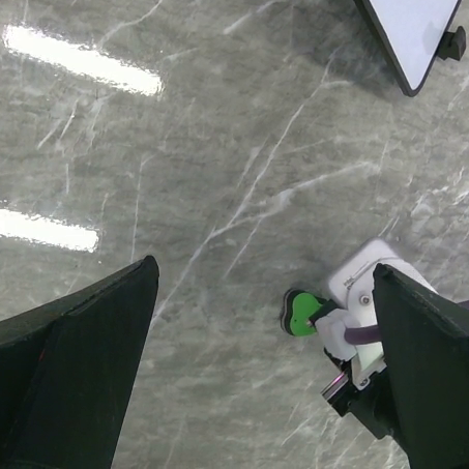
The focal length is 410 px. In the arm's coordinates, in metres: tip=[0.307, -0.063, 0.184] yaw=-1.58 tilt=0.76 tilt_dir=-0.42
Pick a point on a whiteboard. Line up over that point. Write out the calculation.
Whiteboard: pixel (413, 5)
Where the gripper would land: (193, 204)
Gap right in the picture ≈ 0.130 m
Gap up in the picture ≈ 0.133 m
Picture right, in the arm's axes = (cos(yaw), sin(yaw)) = (cos(-1.58), sin(-1.58)) = (-0.009, -1.000)
Picture up, in the arm's axes = (-sin(yaw), cos(yaw)) = (1.000, -0.009)
Move = gap right × picture right + gap up × picture up = 0.130 × (-0.009, -1.000) + 0.133 × (1.000, -0.009) = (0.132, -0.131) m
Goal = tip + move = (0.307, -0.063) + (0.132, -0.131) = (0.439, -0.194) m
Distance to move = √(0.132² + (-0.131)²) = 0.186 m
Lined up before moving (within 0.02 m)? 0.186 ≥ 0.02, so no
